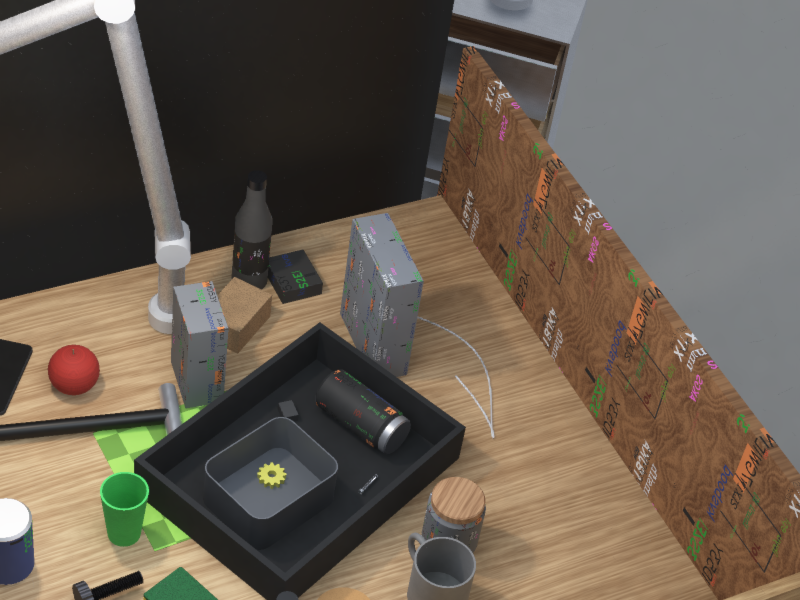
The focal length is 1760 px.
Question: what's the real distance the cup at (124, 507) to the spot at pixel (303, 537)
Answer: Approx. 0.26 m.

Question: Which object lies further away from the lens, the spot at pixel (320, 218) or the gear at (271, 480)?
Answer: The spot at pixel (320, 218).

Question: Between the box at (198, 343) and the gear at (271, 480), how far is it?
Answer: Approx. 0.23 m.

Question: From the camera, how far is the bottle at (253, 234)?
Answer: Approx. 2.82 m.

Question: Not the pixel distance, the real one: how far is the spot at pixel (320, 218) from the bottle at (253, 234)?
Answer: Approx. 0.38 m.

